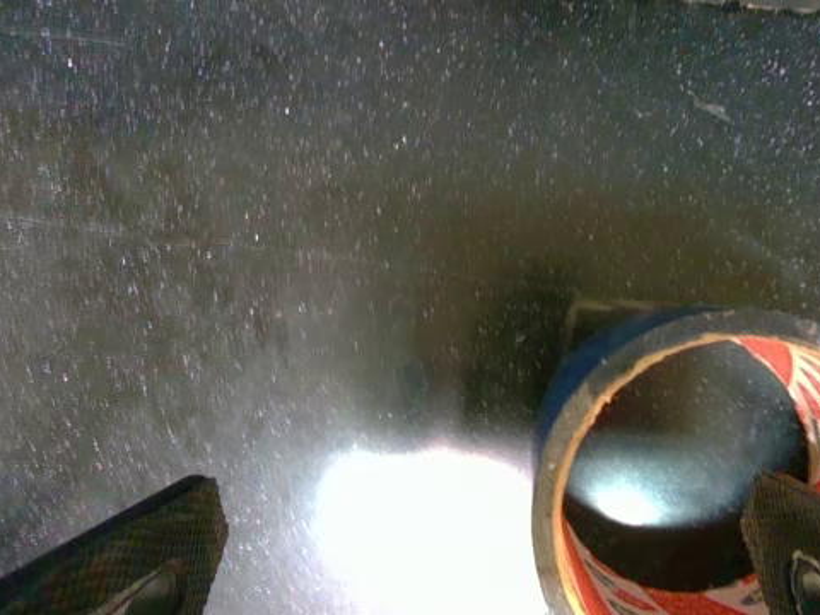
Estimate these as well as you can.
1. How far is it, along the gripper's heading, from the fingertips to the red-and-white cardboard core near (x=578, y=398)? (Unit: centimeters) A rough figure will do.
2 centimeters along the approach axis.
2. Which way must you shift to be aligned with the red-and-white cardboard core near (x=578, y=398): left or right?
That's right.
